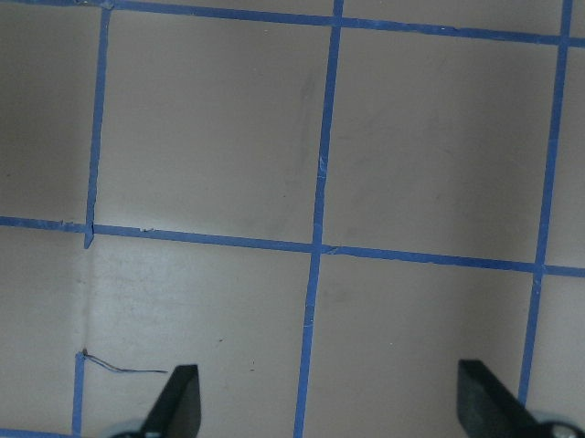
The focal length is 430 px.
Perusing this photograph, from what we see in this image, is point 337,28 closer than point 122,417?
Yes

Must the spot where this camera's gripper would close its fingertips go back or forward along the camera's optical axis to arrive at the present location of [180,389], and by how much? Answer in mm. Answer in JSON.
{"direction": "back", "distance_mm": 33}

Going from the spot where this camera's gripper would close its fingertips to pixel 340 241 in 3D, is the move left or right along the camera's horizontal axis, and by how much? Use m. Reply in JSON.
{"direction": "right", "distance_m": 0.038}

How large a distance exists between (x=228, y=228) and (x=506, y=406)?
1.208 ft

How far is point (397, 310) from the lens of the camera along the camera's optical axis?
45.8 cm

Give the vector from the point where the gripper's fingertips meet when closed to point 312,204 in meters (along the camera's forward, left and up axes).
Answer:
(0.293, -0.007, 0.073)

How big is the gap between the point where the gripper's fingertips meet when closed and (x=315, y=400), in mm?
337

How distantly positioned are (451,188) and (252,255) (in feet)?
0.731

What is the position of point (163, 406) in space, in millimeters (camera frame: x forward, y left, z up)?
(117, 36, -52)

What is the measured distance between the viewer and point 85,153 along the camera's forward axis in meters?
0.455

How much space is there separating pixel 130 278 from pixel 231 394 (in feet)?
0.554

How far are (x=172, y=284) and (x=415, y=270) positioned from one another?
0.861ft

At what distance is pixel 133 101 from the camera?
451 mm

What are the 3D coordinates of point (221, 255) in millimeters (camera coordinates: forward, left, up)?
(459, 78, -39)

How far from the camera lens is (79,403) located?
471mm

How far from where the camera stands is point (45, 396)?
0.472m

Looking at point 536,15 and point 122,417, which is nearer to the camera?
point 536,15

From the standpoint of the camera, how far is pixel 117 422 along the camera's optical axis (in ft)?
1.548

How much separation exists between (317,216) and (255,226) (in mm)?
67

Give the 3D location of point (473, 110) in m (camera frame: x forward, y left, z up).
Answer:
(0.445, -0.187, 0.113)

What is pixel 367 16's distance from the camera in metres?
0.441

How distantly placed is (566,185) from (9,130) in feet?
1.957

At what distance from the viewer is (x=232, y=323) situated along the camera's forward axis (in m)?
0.463

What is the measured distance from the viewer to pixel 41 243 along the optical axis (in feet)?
1.515
